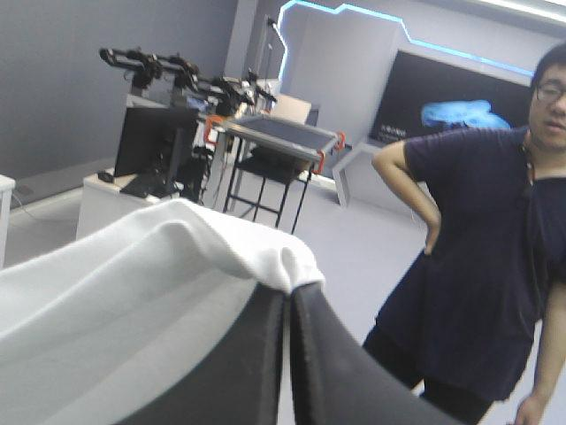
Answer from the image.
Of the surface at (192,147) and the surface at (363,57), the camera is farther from the surface at (363,57).
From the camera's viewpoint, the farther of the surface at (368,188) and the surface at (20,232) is the surface at (368,188).
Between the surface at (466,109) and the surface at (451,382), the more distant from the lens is the surface at (466,109).
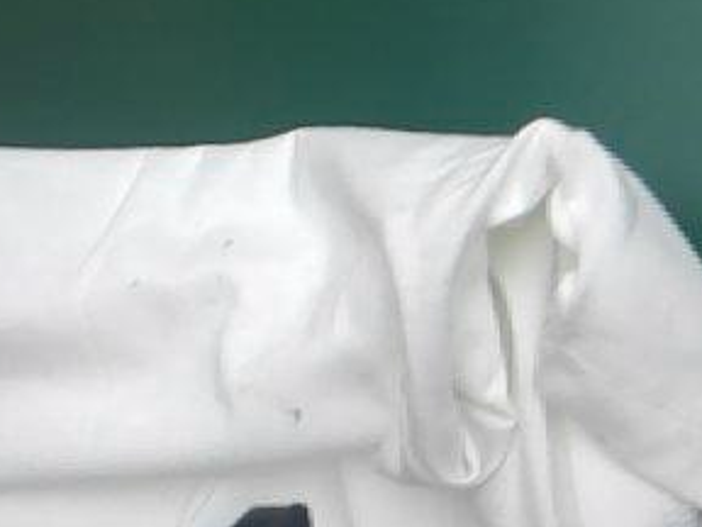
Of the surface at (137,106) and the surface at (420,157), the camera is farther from the surface at (137,106).
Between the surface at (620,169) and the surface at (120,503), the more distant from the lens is the surface at (120,503).
